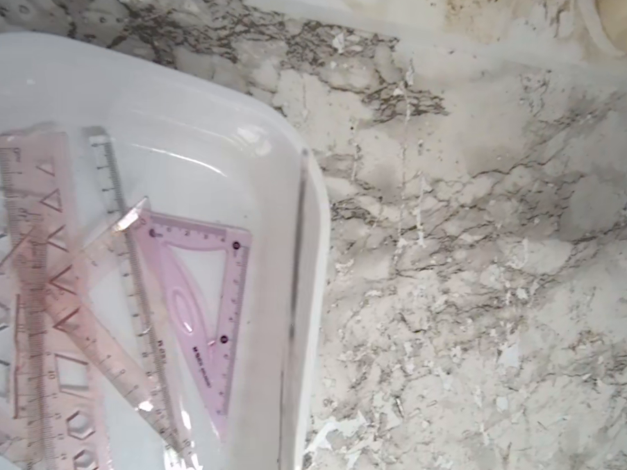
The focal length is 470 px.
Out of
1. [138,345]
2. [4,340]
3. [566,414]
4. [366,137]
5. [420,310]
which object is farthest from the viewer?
[566,414]

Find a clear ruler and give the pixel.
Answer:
(291, 340)

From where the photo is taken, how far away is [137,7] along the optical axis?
247 millimetres

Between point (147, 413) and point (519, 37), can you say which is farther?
point (519, 37)

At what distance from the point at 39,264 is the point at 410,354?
0.239 metres

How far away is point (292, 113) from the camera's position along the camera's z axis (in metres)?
0.289

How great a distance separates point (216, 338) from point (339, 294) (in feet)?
0.280

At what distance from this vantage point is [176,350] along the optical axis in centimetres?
25.0

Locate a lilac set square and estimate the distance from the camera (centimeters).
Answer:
[201, 302], 25.9 centimeters

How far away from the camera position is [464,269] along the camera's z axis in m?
0.354

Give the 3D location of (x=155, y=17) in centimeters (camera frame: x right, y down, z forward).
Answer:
(-8.3, -10.4, 25.1)

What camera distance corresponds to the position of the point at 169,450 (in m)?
0.245

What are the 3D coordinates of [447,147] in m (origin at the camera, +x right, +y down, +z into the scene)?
(0.093, -0.055, 0.346)

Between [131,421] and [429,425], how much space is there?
21.3 centimetres

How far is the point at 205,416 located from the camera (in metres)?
0.259

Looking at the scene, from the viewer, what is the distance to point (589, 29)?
0.387 meters

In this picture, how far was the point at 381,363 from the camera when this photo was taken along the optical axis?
0.318 meters

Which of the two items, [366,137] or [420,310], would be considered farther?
[420,310]

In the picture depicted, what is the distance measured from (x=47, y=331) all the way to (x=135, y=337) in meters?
0.042

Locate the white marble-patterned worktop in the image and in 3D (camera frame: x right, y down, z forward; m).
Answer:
(511, 302), at (0.155, 0.052, 0.377)
